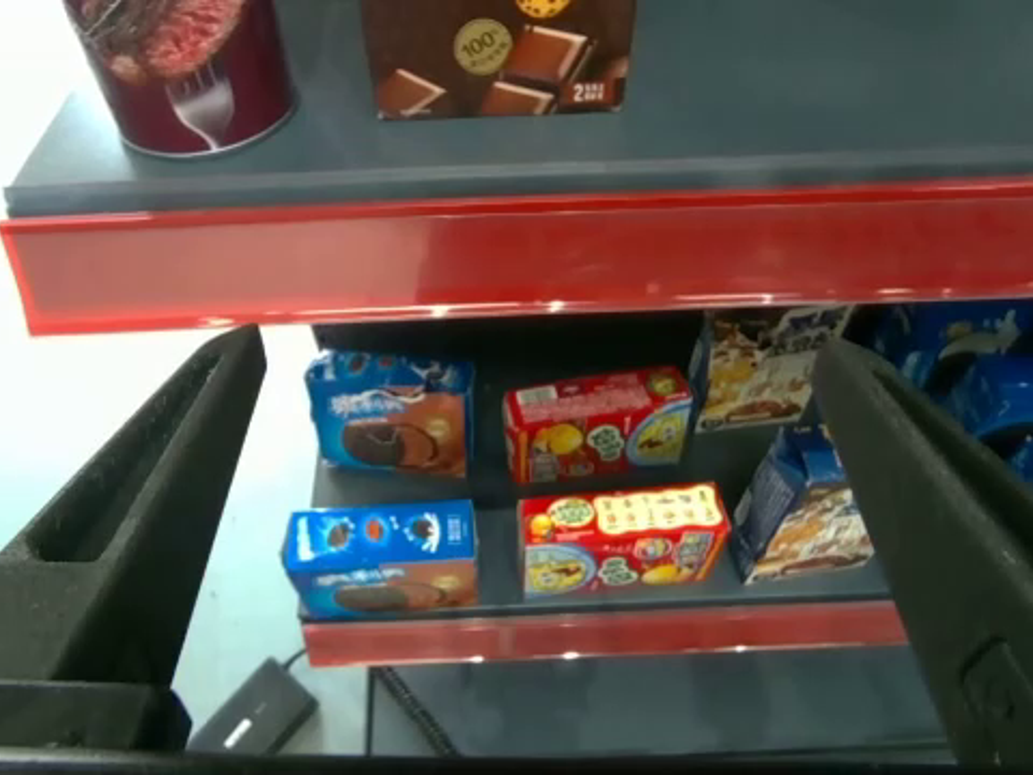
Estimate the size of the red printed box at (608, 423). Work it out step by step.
True size ≈ 15.2 cm
Edge pixels: (505, 438), (687, 413)
Size in the image = √((687 − 505)² + (438 − 413)²) = 184 px
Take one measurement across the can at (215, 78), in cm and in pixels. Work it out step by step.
True size ≈ 6.3 cm
Edge pixels: (97, 78), (289, 78)
Size in the image = 289 − 97 = 192 px
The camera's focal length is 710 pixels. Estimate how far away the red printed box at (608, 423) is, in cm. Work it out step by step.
Depth = focal length × true size ÷ size in the image = 710 × 15.2 ÷ 184 = 58.7 cm
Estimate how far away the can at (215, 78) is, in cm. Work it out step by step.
Depth = focal length × true size ÷ size in the image = 710 × 6.3 ÷ 192 = 23.3 cm
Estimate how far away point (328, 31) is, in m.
0.308
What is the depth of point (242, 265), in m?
0.245
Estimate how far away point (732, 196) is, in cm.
23.6
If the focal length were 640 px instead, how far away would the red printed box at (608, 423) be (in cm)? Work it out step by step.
Depth = focal length × true size ÷ size in the image = 640 × 15.2 ÷ 184 = 52.9 cm
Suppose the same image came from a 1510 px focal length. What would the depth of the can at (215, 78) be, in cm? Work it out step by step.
Depth = focal length × true size ÷ size in the image = 1510 × 6.3 ÷ 192 = 49.5 cm
